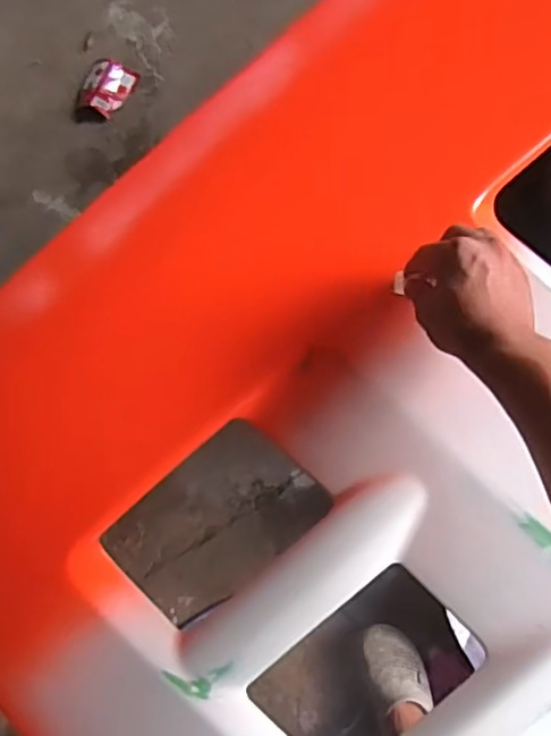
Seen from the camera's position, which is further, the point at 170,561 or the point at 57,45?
the point at 57,45

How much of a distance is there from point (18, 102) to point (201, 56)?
43.4 cm

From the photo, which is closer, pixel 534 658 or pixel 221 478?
pixel 534 658

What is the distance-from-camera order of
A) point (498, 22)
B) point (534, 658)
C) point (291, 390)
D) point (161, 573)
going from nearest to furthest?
point (534, 658), point (291, 390), point (498, 22), point (161, 573)

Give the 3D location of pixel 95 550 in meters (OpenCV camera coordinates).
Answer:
(-0.165, 0.168, 0.593)

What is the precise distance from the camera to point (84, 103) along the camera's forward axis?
5.044ft

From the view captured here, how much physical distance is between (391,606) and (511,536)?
2.377 feet

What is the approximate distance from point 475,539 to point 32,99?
145.7cm

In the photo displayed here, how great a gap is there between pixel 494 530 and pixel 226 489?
830 mm

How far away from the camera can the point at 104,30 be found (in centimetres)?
161.1

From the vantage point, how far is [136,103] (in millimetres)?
1560

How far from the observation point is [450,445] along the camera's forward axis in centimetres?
56.3

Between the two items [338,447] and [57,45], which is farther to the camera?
[57,45]

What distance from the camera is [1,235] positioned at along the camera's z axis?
4.892 feet

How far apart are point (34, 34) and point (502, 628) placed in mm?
1659

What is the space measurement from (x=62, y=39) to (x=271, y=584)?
1493 millimetres

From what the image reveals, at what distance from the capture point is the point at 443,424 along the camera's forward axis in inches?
22.36

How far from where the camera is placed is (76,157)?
4.999 feet

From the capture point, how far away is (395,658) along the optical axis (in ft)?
3.758

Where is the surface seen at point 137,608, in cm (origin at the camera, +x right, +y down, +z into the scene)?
(-12.5, 21.8, 58.3)

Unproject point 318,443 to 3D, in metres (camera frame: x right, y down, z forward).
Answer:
(0.038, 0.069, 0.593)

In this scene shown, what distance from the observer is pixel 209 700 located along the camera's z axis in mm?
546

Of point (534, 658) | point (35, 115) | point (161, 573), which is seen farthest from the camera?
point (35, 115)
